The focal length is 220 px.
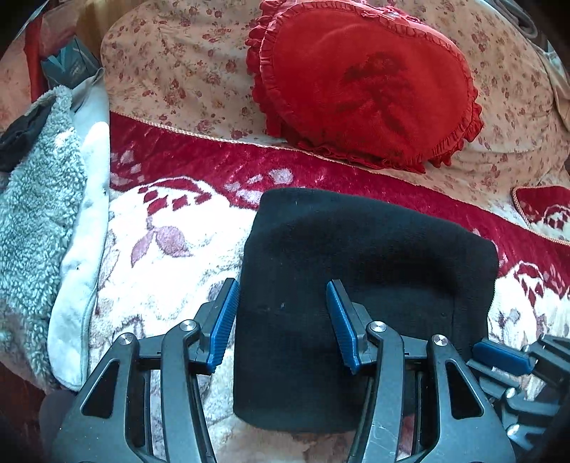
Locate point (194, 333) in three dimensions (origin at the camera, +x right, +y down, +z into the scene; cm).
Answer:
(-3.4, 3.9, 7.4)

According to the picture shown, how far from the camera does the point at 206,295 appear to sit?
0.517 ft

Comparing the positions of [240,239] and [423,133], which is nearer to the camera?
[240,239]

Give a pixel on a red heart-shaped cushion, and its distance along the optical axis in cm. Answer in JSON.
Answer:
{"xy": [363, 85], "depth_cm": 23.9}

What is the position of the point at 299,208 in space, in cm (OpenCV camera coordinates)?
(1.2, -1.7, 15.3)

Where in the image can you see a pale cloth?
(87,249)

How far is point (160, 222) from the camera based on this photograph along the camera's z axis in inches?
8.47

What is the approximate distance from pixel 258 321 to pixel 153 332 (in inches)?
3.89

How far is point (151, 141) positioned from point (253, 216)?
0.249m

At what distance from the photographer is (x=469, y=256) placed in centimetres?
11.6

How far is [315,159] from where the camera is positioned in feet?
0.915

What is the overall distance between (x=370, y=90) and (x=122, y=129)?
40.5cm

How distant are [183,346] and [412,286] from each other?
0.138 m

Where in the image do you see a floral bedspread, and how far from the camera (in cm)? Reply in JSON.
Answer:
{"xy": [177, 71], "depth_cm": 34.2}

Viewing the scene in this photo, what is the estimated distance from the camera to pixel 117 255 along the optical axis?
18.8 cm

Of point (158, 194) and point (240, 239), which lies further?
point (158, 194)

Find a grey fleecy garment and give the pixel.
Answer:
[32, 228]

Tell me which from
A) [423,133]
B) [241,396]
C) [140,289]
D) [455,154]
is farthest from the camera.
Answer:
[455,154]

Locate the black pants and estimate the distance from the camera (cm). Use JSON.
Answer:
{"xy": [370, 270], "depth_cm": 13.1}

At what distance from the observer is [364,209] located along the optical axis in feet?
0.469

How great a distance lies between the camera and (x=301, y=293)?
0.130 metres

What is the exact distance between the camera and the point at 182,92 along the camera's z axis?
0.364 m
